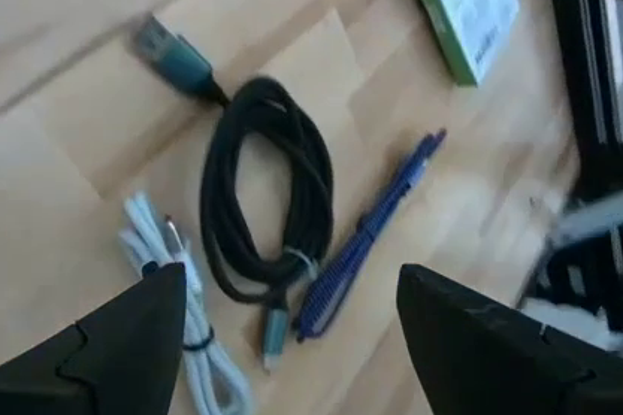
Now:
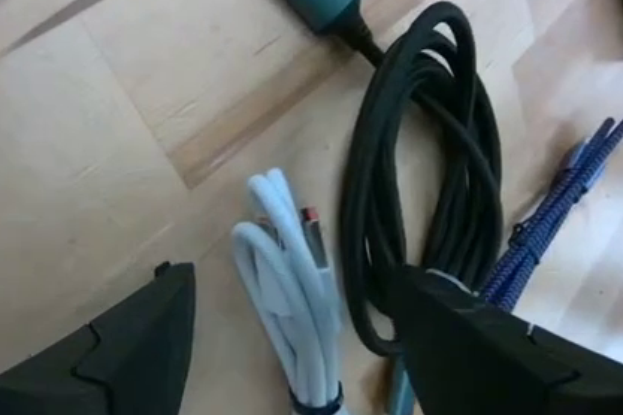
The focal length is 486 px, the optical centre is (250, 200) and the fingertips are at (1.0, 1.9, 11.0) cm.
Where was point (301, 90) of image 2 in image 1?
[180, 130]
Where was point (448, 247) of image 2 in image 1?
[298, 231]
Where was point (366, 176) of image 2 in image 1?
[210, 191]
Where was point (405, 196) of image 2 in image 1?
[265, 197]
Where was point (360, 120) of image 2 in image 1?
[210, 153]
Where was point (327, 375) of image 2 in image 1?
[196, 321]
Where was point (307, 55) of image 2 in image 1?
[181, 108]
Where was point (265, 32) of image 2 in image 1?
[151, 96]
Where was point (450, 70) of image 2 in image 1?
[286, 111]
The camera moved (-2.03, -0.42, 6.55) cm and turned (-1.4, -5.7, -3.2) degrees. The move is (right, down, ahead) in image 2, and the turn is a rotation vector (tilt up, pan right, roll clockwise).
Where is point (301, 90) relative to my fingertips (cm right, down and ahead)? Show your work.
Same point in image 1: (180, 130)
Lens distortion: small
Without the rotation = (180, 130) rotated by (1.4, 5.7, 3.2) degrees = (233, 116)
Disparity in x = 233 - 301 = -68 px
Pixels from centre = 233 - 250 = -17 px
Depth = (focal length * move right - pixels from centre * move ahead) / disparity = (486 * (-2.03) - (-17) * 6.55) / (-68) = (-986.58 - (-111.35)) / (-68) = -875.23 / (-68) = 12.9 cm
Right of the camera = (x - centre x) * depth / focal length = (301 - 250) * 12.9 / 486 = 1.4 cm
Down from the camera = (y - centre y) * depth / focal length = (90 - 200) * 12.9 / 486 = -2.9 cm
From the fingertips = (right, down, depth) - fingertips = (1.4, -2.9, 12.9) - (1.0, 1.9, 11.0) = (0.4, -4.8, 1.9) cm
Between the fingers? no
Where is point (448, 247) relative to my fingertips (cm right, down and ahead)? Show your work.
Same point in image 1: (298, 231)
Lens distortion: small
Without the rotation = (298, 231) rotated by (1.4, 5.7, 3.2) degrees = (346, 223)
Disparity in x = 346 - 448 = -102 px
Pixels from centre = 346 - 250 = 96 px
Depth = (focal length * move right - pixels from centre * move ahead) / disparity = (486 * (-2.03) - 96 * 6.55) / (-102) = (-986.58 - 628.8) / (-102) = -1615.38 / (-102) = 15.8 cm
Right of the camera = (x - centre x) * depth / focal length = (448 - 250) * 15.8 / 486 = 6.4 cm
Down from the camera = (y - centre y) * depth / focal length = (247 - 200) * 15.8 / 486 = 1.5 cm
From the fingertips = (right, down, depth) - fingertips = (6.4, 1.5, 15.8) - (1.0, 1.9, 11.0) = (5.4, -0.4, 4.8) cm
Between the fingers? no
